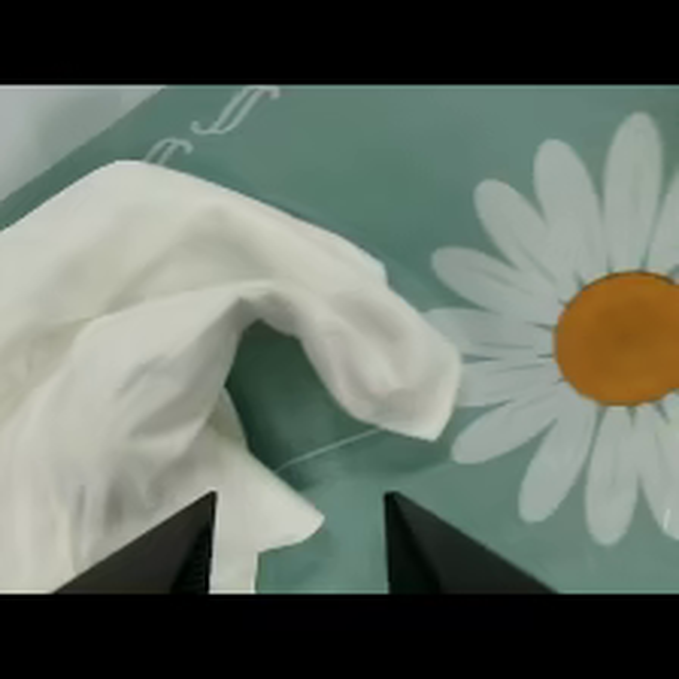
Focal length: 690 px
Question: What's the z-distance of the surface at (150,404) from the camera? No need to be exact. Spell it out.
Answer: twenty-four centimetres

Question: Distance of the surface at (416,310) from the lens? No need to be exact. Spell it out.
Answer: twenty-three centimetres

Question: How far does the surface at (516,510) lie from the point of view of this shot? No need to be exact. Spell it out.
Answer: twenty-three centimetres

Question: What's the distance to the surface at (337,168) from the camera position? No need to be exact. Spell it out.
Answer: twenty-three centimetres

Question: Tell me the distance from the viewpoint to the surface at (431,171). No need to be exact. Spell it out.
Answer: twenty-two centimetres

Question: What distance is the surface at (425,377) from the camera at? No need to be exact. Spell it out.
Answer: twenty-three centimetres

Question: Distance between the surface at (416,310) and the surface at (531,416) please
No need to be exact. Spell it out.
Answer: five centimetres

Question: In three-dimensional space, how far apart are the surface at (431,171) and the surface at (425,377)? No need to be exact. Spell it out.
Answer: seven centimetres

